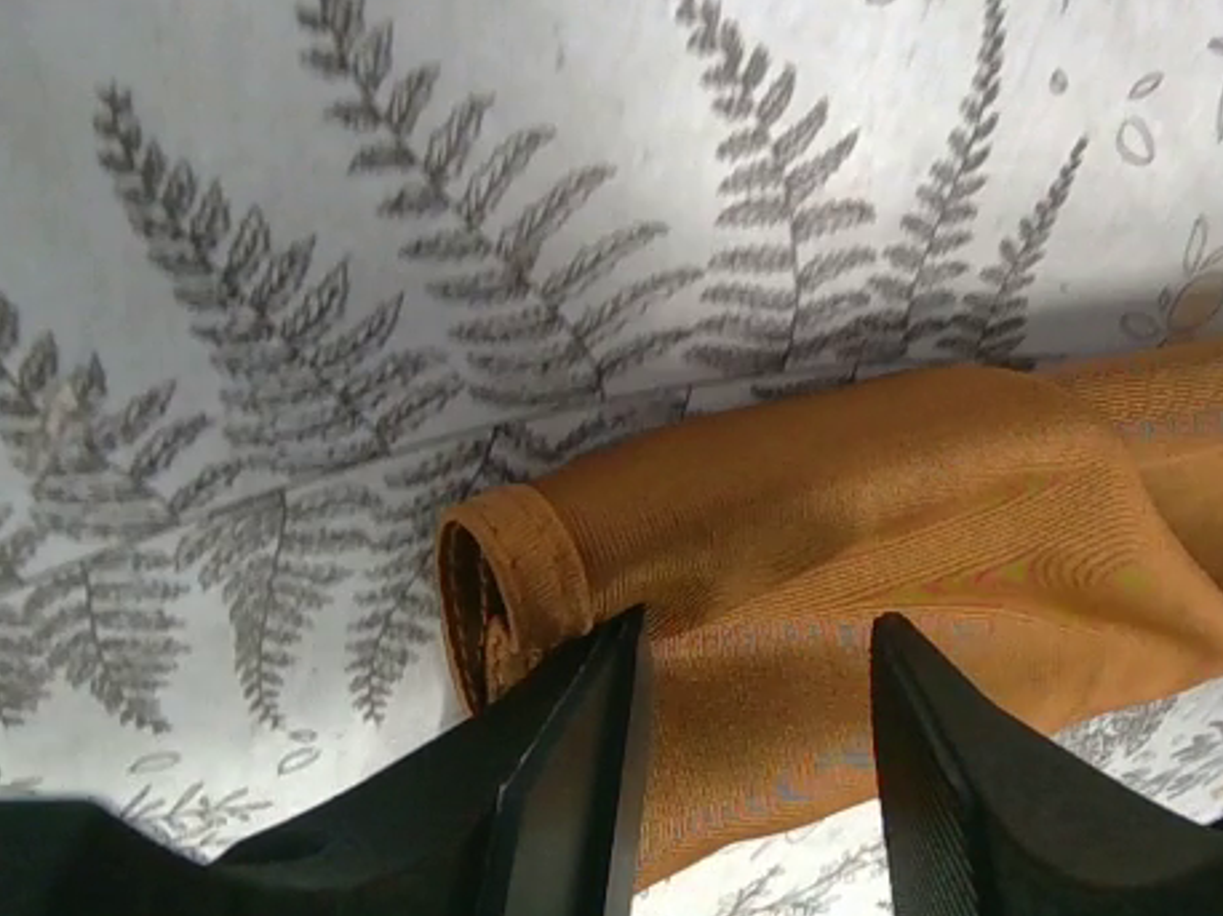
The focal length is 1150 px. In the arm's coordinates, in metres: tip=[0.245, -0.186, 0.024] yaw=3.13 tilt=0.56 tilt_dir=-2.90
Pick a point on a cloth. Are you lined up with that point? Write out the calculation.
Cloth: pixel (1157, 511)
Going straight down, the gripper lands at: (742, 611)
Gap right in the image ≈ 0.068 m
Gap up in the image ≈ -0.008 m (measured parallel to the ground, though from here the point appears above the landing spot)
Image right, in the arm's axes = (cos(yaw), sin(yaw)) = (cos(3.13), sin(3.13)) = (-1.000, 0.012)
Image up, in the arm's axes = (-sin(yaw), cos(yaw)) = (-0.012, -1.000)
Move = gap right * image right + gap up * image up = 0.068 * (-1.000, 0.012) + (-0.008) * (-0.012, -1.000) = (-0.068, 0.009) m
Target = tip + move = (0.245, -0.186) + (-0.068, 0.009) = (0.177, -0.177) m
Distance to move = sqrt((-0.068)^2 + 0.009^2) = 0.069 m
Lined up (within 0.02 m)? 0.069 >= 0.02, so no
